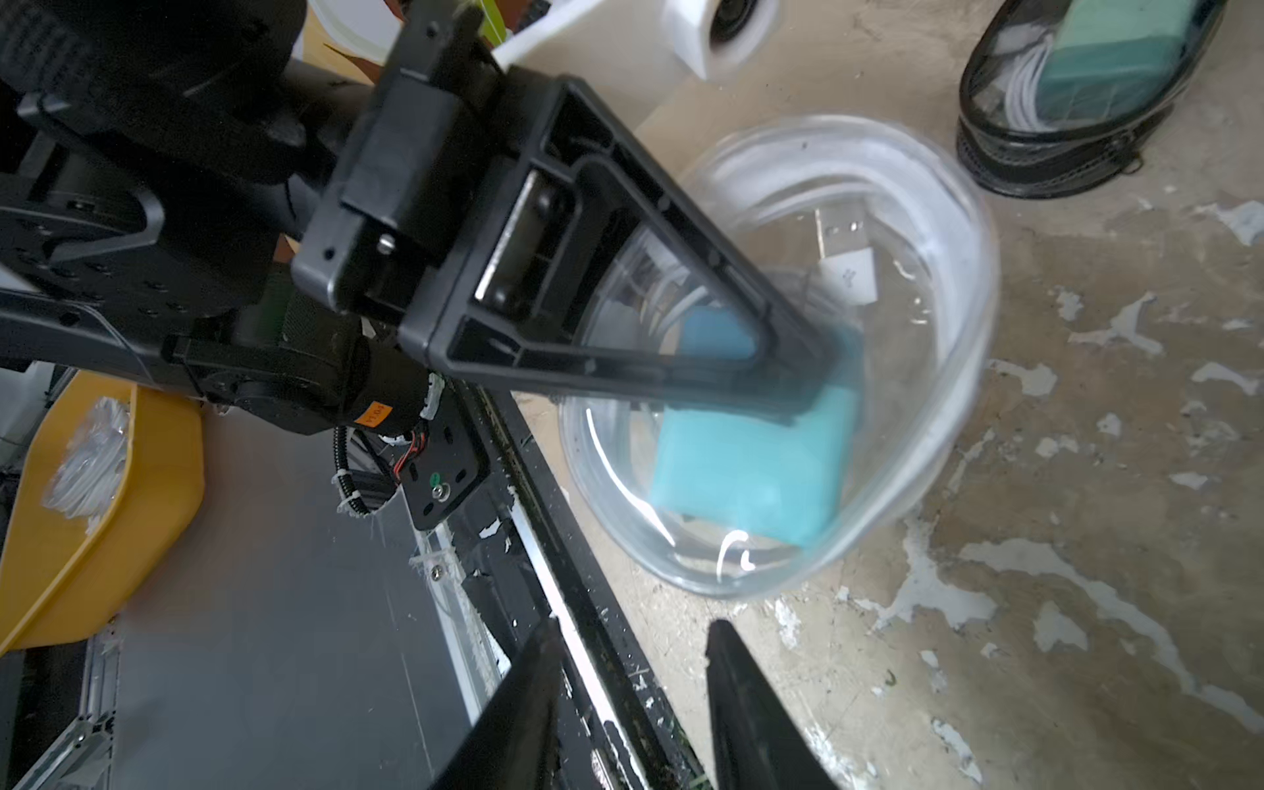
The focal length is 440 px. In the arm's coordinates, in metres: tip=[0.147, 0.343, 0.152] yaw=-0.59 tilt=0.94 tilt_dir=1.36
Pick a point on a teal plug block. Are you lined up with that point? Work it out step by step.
Teal plug block: pixel (748, 473)
Where the gripper would land if lowered straight down: (767, 615)
Offset right in the image ≈ 0.028 m, after correcting for the viewing angle (in raw pixels, the point is left of the landing spot)
Offset up in the image ≈ 0.032 m
Image right, in the arm's axes = (cos(yaw), sin(yaw)) = (cos(-0.59), sin(-0.59)) = (0.831, -0.556)
Image up, in the arm's axes = (-sin(yaw), cos(yaw)) = (0.556, 0.831)
Move = offset right · image right + offset up · image up = 0.028 · (0.831, -0.556) + 0.032 · (0.556, 0.831) = (0.041, 0.011) m
New position = tip + move = (0.147, 0.343) + (0.041, 0.011) = (0.188, 0.354) m
Distance to move = √(0.041² + 0.011²) = 0.042 m
Lined up (within 0.02 m)? 0.042 ≥ 0.02, so no
